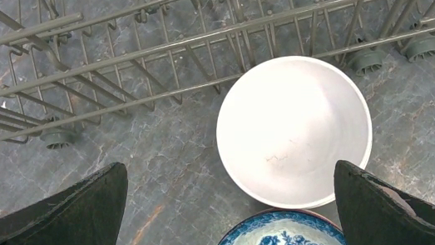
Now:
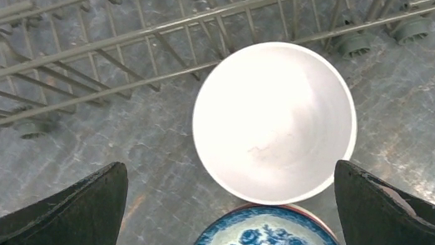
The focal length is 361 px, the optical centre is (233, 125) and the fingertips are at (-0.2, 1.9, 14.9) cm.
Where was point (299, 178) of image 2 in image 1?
[316, 185]
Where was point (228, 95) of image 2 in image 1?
[249, 106]
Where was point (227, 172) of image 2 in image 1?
[248, 177]
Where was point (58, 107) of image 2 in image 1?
[85, 117]
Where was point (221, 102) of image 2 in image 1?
[243, 113]
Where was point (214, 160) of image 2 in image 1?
[235, 165]
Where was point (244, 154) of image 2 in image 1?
[263, 162]
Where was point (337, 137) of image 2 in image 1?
[353, 147]
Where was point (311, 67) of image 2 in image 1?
[328, 80]
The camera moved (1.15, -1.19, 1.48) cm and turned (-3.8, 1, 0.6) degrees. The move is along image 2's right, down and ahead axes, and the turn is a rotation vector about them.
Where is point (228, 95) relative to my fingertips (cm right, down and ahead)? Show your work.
Match in image 1: (249, 106)
Lens distortion: small
Corrected for the turn = (249, 106) rotated by (3.8, -1, -0.6) degrees = (242, 82)
Disparity in x = 242 - 228 = 14 px
Pixels from centre = 242 - 233 = 9 px
Depth = (focal length × move right - pixels from centre × move ahead) / disparity = (361 × 1.15 - 9 × 1.48) / 14 = (415.15 - 13.32) / 14 = 401.83 / 14 = 28.7 cm
Right of the camera = (x - centre x) × depth / focal length = (228 - 233) × 28.7 / 361 = -0.4 cm
Down from the camera = (y - centre y) × depth / focal length = (95 - 125) × 28.7 / 361 = -2.4 cm
Offset = (right, down, depth) - fingertips = (-0.4, -2.4, 28.7) - (-0.2, 1.9, 14.9) = (-0.2, -4.3, 13.8) cm
Between the fingers? no
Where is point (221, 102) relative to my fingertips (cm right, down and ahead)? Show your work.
Match in image 1: (243, 113)
Lens distortion: small
Corrected for the turn = (243, 113) rotated by (3.8, -1, -0.6) degrees = (236, 89)
Disparity in x = 236 - 221 = 15 px
Pixels from centre = 236 - 233 = 3 px
Depth = (focal length × move right - pixels from centre × move ahead) / disparity = (361 × 1.15 - 3 × 1.48) / 15 = (415.15 - 4.44) / 15 = 410.71 / 15 = 27.4 cm
Right of the camera = (x - centre x) × depth / focal length = (221 - 233) × 27.4 / 361 = -0.9 cm
Down from the camera = (y - centre y) × depth / focal length = (102 - 125) × 27.4 / 361 = -1.7 cm
Offset = (right, down, depth) - fingertips = (-0.9, -1.7, 27.4) - (-0.2, 1.9, 14.9) = (-0.7, -3.6, 12.5) cm
Between the fingers? no
